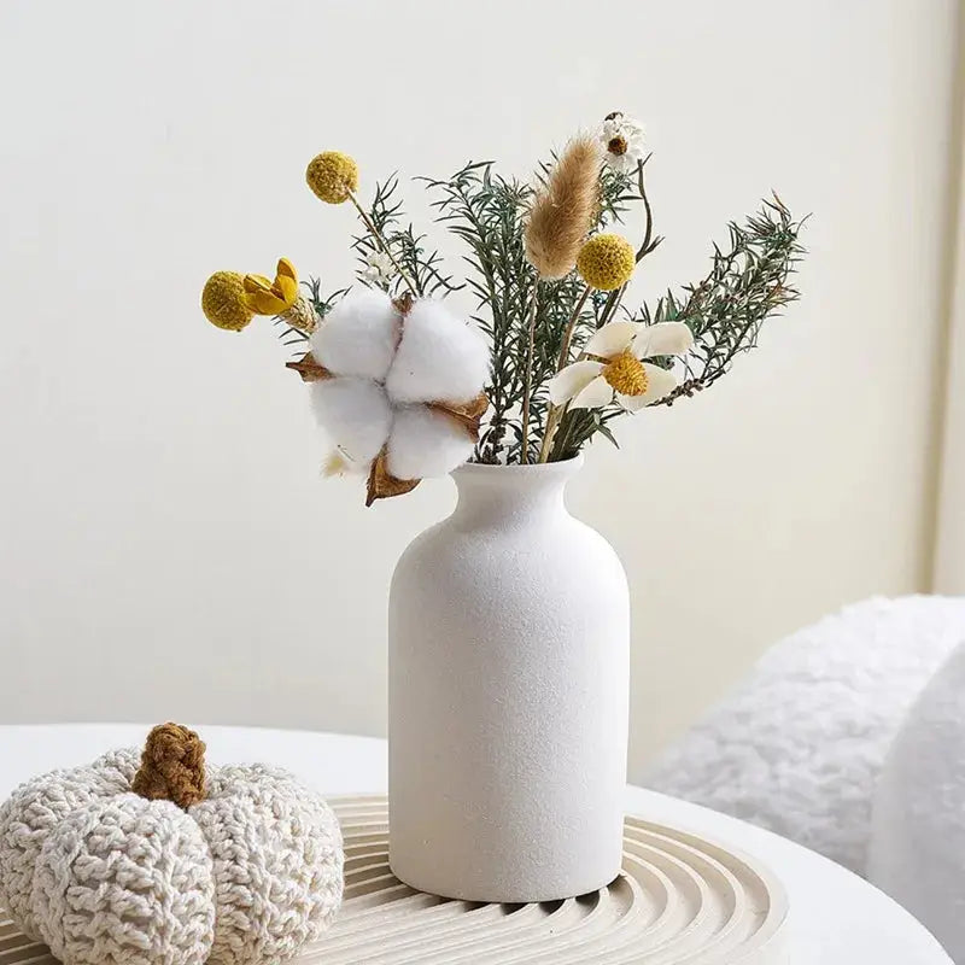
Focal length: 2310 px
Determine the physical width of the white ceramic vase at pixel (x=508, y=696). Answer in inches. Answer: 3.7 in
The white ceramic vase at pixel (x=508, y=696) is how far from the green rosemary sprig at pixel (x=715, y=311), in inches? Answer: 6.8 in
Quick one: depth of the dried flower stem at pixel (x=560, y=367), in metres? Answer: 0.891 m
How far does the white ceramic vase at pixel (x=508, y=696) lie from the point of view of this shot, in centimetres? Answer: 89.1 cm
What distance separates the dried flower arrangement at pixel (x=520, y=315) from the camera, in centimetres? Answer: 89.8 cm
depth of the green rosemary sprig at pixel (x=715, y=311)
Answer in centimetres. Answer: 91.1 cm
